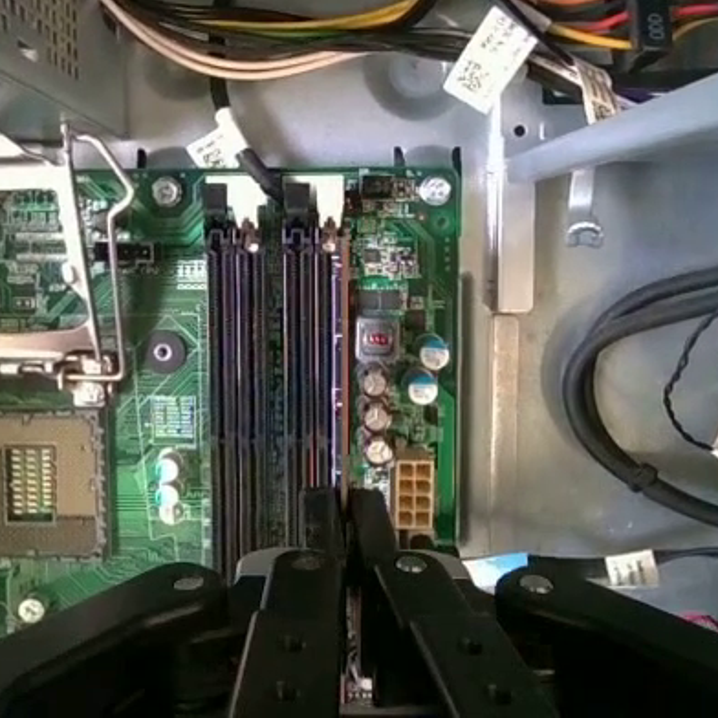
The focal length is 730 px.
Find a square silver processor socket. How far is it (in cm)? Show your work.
Location: (32, 478)
Endpoints: (34, 414), (34, 554)
Apparent size = 554 - 414 = 140 px
Real size: about 3.9 cm
Distance from the camera = focal length * real size / apparent size = 730 * 3.9 / 140 = 20.3 cm
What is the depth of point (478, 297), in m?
0.204
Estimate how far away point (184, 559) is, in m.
0.203
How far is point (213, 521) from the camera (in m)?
0.196
